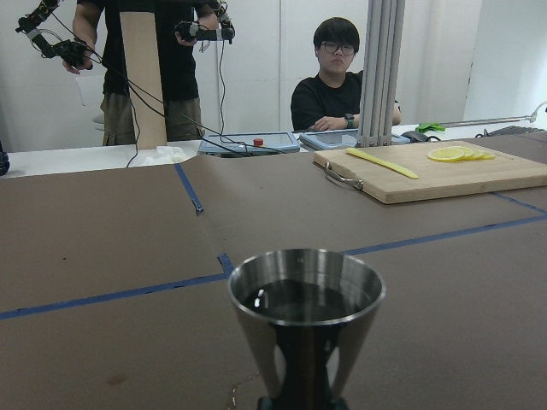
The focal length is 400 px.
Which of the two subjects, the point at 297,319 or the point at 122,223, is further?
the point at 122,223

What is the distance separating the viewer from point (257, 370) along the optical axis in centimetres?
25.0

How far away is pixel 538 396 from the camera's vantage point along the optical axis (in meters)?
0.229

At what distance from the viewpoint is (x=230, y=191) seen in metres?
0.567

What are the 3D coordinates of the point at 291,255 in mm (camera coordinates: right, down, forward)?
(8, 22, 180)

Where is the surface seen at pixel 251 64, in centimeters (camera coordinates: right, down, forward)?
(-14.2, -91.6, 254.7)

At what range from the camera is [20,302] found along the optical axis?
0.317m

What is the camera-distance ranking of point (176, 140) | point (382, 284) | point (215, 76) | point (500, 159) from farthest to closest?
point (215, 76), point (176, 140), point (500, 159), point (382, 284)

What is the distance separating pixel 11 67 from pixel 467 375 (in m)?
2.490

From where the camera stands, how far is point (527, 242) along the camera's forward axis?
0.419 meters

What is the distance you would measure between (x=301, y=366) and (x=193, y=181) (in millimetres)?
500

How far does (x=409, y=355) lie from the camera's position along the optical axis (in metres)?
0.262

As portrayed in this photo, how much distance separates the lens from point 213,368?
252mm

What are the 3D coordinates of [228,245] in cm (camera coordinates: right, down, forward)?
(-4.7, 4.0, 41.1)

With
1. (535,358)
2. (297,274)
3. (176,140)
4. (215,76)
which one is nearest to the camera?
(297,274)

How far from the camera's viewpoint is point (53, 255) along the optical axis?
392 millimetres

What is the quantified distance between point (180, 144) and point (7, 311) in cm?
105.1

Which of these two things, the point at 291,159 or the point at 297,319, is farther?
the point at 291,159

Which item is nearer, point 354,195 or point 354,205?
point 354,205

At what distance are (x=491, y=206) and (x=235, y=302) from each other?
470 millimetres

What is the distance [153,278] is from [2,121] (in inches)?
89.53

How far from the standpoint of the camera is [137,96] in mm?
1189

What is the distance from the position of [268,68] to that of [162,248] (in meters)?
2.385
